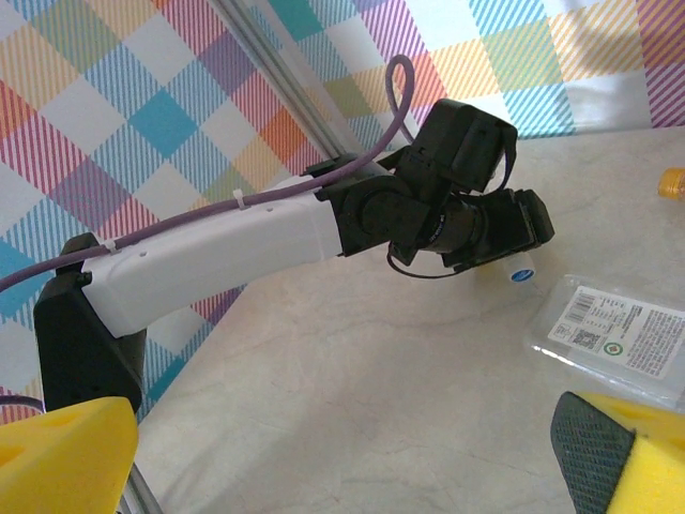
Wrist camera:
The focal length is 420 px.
Range to the surface at 93,293? -> 276 millimetres.
Determine whether the surface at 641,338 or the surface at 337,391 is closer to the camera. -> The surface at 641,338.
How far is the surface at 285,159 from where the picture was taken? -> 901 millimetres.
The surface at 572,267 and the surface at 443,185: which of them is farther from the lens? -> The surface at 572,267.
i need the depth for the surface at 421,103 -> 707 millimetres.
